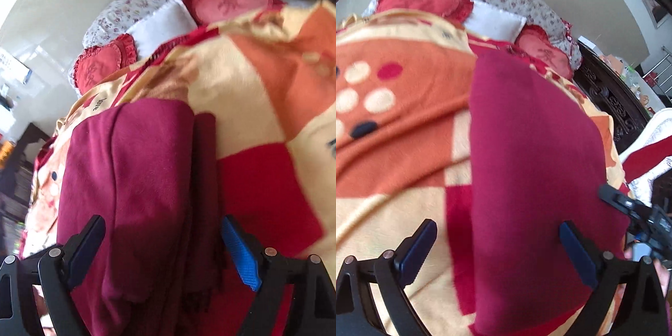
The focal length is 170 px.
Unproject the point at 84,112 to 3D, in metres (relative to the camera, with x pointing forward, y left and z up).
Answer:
(0.398, 0.215, 0.145)

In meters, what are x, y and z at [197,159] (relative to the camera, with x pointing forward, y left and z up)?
(0.138, -0.023, 0.007)

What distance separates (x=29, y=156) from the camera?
1792 millimetres

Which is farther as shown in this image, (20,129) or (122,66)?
(20,129)

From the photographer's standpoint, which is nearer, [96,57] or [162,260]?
[162,260]

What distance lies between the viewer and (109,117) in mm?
165

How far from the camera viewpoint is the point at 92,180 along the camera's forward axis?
0.145 metres

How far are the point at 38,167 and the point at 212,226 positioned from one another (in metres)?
0.644

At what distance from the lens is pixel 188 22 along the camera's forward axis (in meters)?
0.517

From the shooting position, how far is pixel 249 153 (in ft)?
0.457

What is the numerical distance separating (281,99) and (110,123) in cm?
18.1

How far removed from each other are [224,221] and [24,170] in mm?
2700

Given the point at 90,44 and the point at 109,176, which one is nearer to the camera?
the point at 109,176

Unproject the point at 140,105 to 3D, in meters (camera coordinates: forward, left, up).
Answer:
(0.155, 0.026, 0.059)

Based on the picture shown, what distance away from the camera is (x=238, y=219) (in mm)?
121

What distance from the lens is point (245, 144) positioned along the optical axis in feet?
0.472

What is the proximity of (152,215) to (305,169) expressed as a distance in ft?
0.439

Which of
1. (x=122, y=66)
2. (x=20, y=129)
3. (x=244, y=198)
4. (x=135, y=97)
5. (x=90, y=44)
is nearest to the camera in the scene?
(x=244, y=198)

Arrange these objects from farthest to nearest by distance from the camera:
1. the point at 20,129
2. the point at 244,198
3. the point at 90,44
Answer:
the point at 20,129, the point at 90,44, the point at 244,198

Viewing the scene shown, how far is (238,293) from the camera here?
0.298 feet

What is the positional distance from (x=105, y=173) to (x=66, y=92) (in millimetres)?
1485

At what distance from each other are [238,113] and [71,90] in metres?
1.488

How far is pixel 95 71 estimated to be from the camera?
2.149ft
